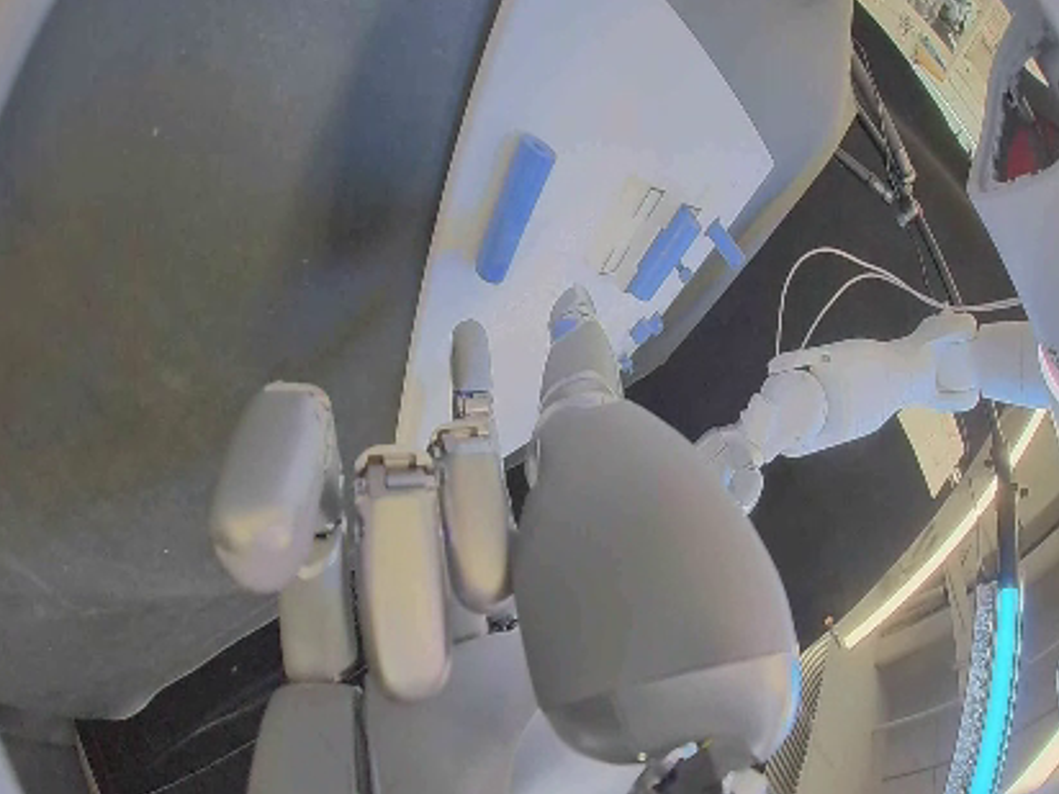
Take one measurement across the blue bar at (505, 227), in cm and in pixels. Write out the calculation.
True size ≈ 4.7 cm
Opposite edges: (485, 278), (540, 142)
Size in the image = √((540 - 485)² + (278 - 142)²) = 147 px
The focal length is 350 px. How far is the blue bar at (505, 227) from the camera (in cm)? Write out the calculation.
Distance = focal length × true size / size in the image = 350 × 4.7 / 147 = 11.2 cm
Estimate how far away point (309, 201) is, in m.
0.077
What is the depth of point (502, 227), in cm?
12.0
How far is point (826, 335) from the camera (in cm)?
65.5
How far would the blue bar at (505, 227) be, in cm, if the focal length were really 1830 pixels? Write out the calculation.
Distance = focal length × true size / size in the image = 1830 × 4.7 / 147 = 58.5 cm
